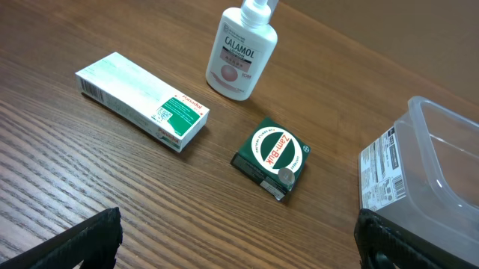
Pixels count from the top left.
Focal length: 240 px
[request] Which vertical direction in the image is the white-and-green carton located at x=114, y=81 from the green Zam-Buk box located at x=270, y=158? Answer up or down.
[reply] Up.
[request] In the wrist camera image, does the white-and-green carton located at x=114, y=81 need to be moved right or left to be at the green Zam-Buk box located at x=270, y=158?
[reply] Right.
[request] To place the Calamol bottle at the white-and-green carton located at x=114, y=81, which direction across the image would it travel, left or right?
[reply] Left.
